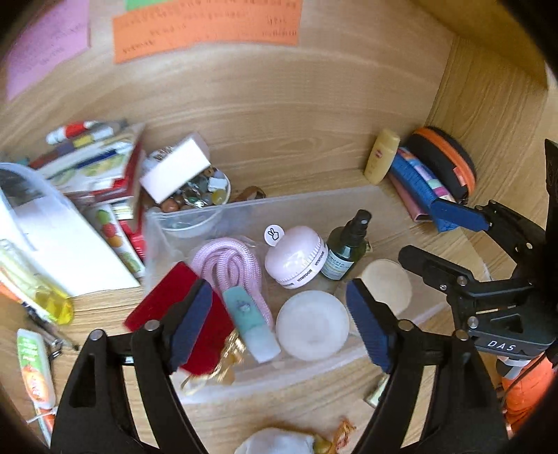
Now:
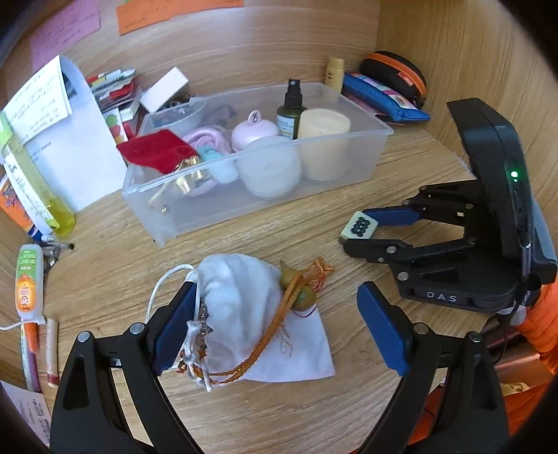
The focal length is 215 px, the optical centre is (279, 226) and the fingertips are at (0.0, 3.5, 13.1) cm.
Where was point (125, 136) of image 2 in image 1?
[125, 237]
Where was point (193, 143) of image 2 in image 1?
[215, 262]
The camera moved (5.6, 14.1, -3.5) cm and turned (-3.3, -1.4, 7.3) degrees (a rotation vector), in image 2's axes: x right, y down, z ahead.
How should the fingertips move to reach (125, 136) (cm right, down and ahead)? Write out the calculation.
In image 1: (125, 237)
Lens distortion: too large to triangulate
Estimated depth ≈ 21.2 cm
Right of the camera ≈ -20.4 cm
Down from the camera ≈ -11.9 cm
From the fingertips = (right, down, depth) - fingertips = (-20.4, -11.9, 21.2) - (0.0, 3.5, 13.1) = (-20.4, -15.4, 8.1) cm
Would the fingertips close on that exact spot? no
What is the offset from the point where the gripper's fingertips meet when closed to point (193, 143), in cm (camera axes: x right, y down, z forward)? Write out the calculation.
In image 1: (215, 262)
Lens distortion: too large to triangulate
Estimated depth ≈ 25.6 cm
Right of the camera ≈ -11.5 cm
Down from the camera ≈ -11.1 cm
From the fingertips = (right, down, depth) - fingertips = (-11.5, -11.1, 25.6) - (0.0, 3.5, 13.1) = (-11.5, -14.6, 12.5) cm
Would the fingertips close on that exact spot? no
